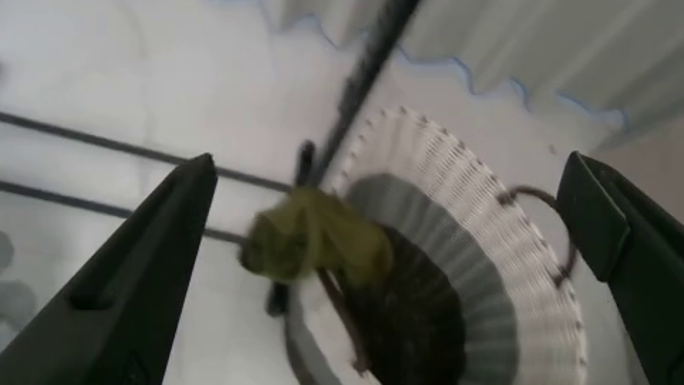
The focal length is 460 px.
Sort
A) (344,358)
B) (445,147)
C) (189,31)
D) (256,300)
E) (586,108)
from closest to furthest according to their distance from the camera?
1. (344,358)
2. (445,147)
3. (256,300)
4. (189,31)
5. (586,108)

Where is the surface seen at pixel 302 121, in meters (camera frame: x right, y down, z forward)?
(-0.098, -0.178, 1.141)

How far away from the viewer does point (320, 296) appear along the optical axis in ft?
1.748

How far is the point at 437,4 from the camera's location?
1135mm

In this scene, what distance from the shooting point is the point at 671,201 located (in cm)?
108.1

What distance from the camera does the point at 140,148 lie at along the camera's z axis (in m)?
0.997

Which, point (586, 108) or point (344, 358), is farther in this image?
point (586, 108)

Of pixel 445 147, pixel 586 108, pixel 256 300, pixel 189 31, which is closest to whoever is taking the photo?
pixel 445 147

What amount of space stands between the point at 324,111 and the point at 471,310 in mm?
612

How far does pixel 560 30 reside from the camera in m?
1.134

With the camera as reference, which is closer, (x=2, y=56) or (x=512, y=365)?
(x=512, y=365)

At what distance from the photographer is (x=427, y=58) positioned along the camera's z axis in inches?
52.04

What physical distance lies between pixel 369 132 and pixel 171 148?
563 millimetres

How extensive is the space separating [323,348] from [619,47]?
1120 mm

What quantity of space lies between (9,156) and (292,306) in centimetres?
66.8

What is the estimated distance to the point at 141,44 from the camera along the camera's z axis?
1107 mm

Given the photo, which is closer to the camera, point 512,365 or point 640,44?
point 512,365

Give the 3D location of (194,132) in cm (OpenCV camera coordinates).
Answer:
(-33.7, -13.8, 105.3)

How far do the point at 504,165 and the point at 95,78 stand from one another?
1.042 metres

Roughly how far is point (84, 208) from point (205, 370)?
1.311 ft

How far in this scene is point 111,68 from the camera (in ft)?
3.480

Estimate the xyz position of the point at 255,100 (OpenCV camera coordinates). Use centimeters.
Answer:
(-21.2, -22.9, 113.0)

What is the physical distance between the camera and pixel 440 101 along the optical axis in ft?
4.232
